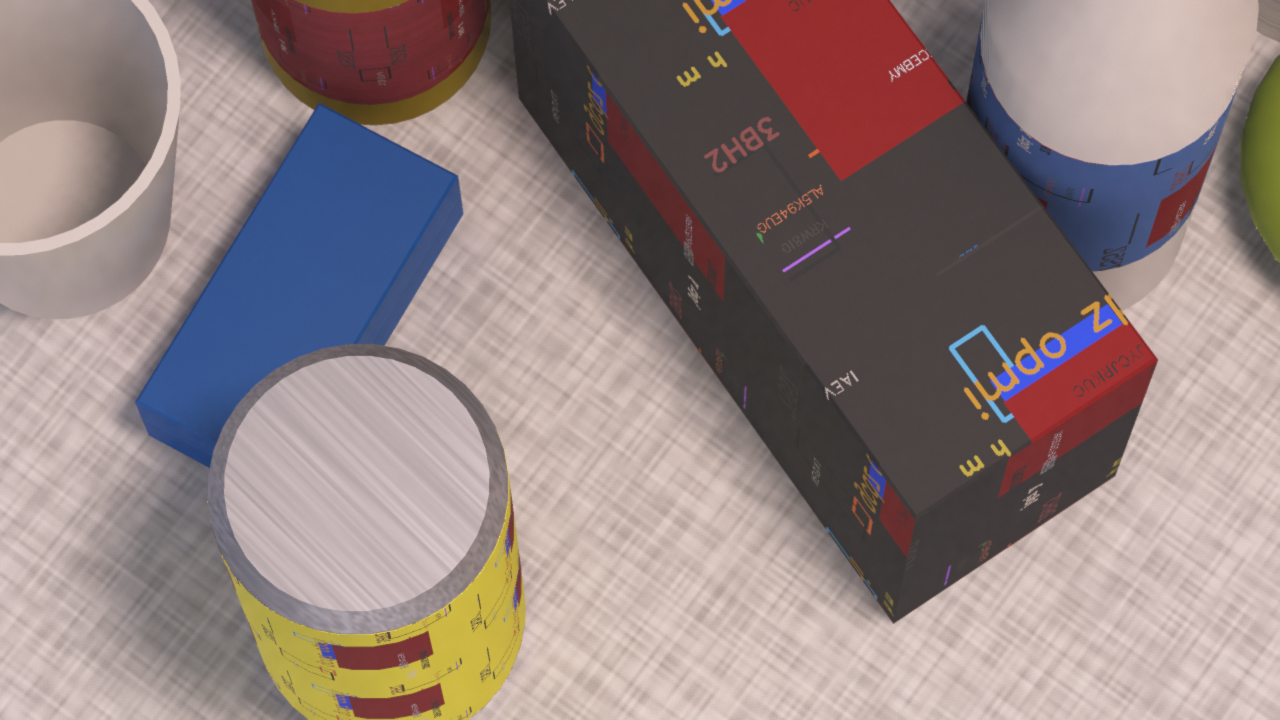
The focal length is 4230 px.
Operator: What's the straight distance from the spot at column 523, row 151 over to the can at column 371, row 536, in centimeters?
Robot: 18.3cm or so.
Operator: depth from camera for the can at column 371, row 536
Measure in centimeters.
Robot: Close to 91.9cm.
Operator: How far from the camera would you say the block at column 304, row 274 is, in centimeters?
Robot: That's 103.5cm.
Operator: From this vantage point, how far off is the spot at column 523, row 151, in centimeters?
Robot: Estimated at 107.6cm.
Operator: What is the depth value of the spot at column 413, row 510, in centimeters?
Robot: 92.1cm, roughly.
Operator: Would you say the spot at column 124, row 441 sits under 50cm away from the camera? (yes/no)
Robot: no
